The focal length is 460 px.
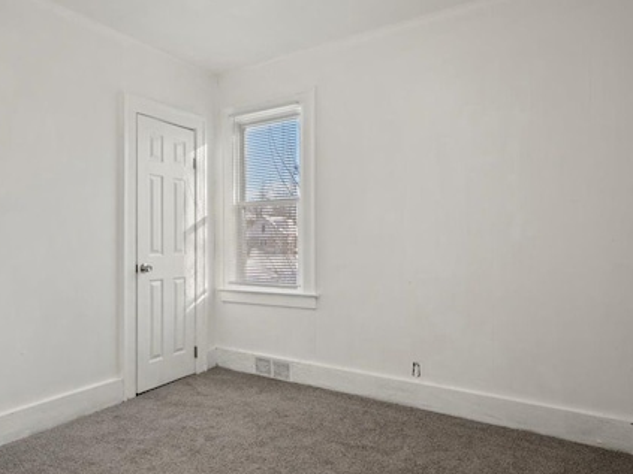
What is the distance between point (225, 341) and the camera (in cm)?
427

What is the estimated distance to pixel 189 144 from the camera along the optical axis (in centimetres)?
402

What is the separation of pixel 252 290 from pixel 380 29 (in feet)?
7.76

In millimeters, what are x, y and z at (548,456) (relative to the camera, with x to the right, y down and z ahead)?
(1257, 1211, 2691)

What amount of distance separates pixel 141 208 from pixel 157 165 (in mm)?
407

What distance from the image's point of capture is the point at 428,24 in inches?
135

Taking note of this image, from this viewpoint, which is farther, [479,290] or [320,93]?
[320,93]

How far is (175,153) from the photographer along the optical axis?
3.88 m

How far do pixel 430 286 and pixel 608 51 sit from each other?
5.71ft

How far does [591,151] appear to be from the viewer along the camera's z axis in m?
2.93

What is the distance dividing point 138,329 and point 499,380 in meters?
2.61

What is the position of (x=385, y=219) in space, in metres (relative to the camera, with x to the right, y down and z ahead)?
(0.50, -0.13, 3.57)

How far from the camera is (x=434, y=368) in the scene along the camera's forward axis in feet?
11.1

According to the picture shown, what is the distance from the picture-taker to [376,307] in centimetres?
360

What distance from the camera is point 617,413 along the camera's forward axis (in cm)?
285

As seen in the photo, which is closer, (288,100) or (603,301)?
(603,301)

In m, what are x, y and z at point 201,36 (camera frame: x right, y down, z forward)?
(-0.90, -1.56, 3.53)

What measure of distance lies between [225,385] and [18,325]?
1.67 meters

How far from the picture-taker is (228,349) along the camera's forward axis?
13.9 ft

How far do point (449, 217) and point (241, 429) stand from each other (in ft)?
6.53

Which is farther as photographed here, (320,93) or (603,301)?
(320,93)
